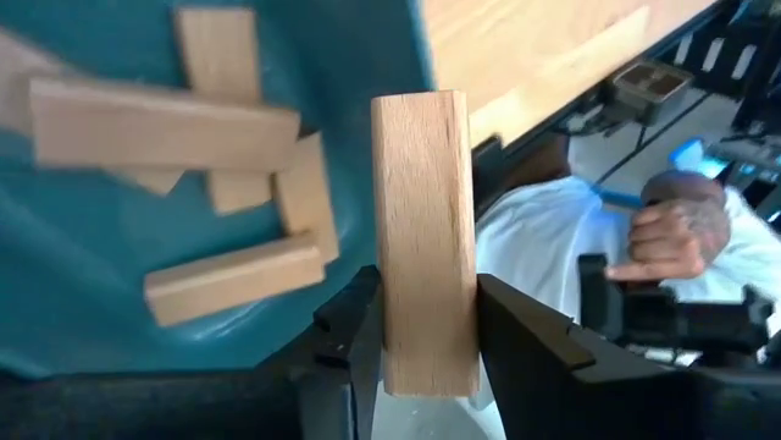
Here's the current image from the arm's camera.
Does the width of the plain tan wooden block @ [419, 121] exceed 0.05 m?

No

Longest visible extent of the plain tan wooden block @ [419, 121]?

close to 0.073 m

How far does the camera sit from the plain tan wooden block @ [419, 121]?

It's roughly 0.094 m from the lens.

